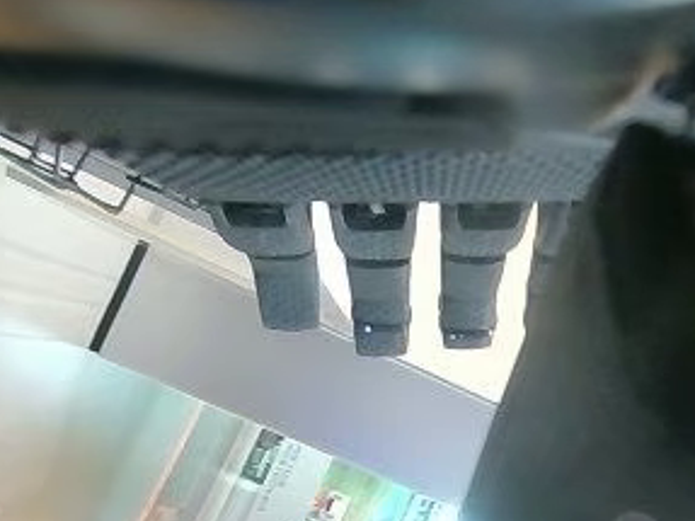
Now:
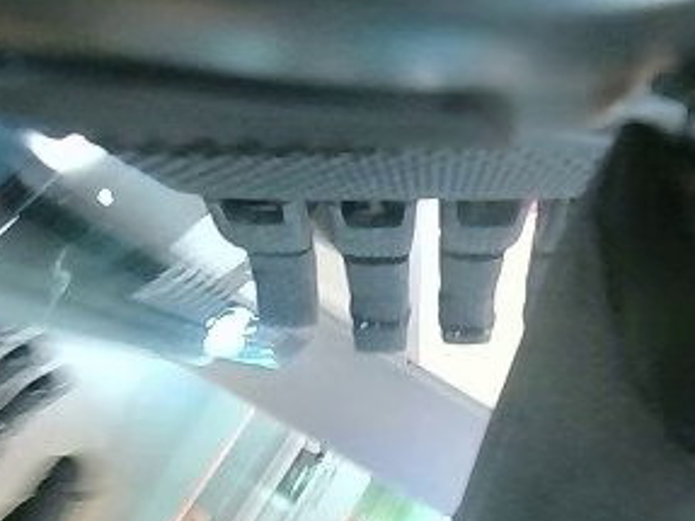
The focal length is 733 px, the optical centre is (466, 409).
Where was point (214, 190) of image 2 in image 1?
on the gripper
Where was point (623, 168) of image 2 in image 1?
on the gripper
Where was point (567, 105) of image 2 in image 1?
on the gripper
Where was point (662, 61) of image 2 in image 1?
on the gripper
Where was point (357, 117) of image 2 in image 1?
on the gripper
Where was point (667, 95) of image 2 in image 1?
on the gripper
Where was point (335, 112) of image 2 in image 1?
on the gripper
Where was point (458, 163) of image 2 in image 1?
on the gripper
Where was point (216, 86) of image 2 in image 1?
on the gripper
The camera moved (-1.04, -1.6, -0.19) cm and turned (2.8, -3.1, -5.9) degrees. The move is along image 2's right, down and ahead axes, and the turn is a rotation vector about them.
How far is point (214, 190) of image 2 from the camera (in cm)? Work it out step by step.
Same point in image 1: it moves with the camera, so can't triangulate
Depth by eye ≈ 8.4 cm
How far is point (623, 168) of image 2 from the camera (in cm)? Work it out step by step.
Same point in image 1: it moves with the camera, so can't triangulate
Depth by eye ≈ 6.1 cm
